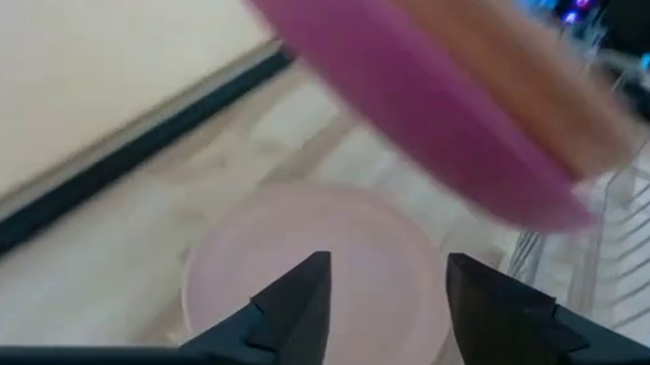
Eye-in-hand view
Input: What's the depth to the spot at (487, 341)? Roughly is fine.
Output: Around 3 inches
Input: How far back from the lens is the spot at (146, 197)? Roughly is fine.
Output: Around 15 inches
Input: Given the spot at (49, 278) and the spot at (254, 337), return the one closer to the camera.
Output: The spot at (254, 337)
Input: I need to know which of the spot at (342, 296) and the spot at (20, 166) is farther from the camera.
Output: The spot at (20, 166)
Input: How far from the camera would you say the spot at (158, 193) is? Roughly is fine.
Output: Around 15 inches
